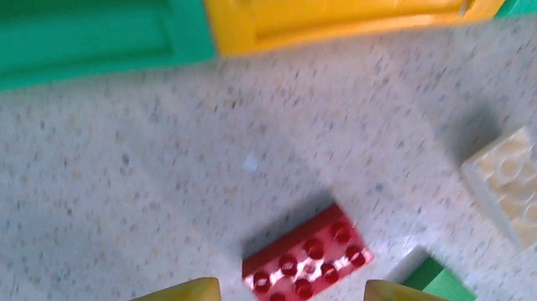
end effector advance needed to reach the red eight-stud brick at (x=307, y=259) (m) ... 0.073
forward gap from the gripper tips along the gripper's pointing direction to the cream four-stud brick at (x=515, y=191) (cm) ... 9.2
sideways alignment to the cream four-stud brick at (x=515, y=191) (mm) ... 117 right
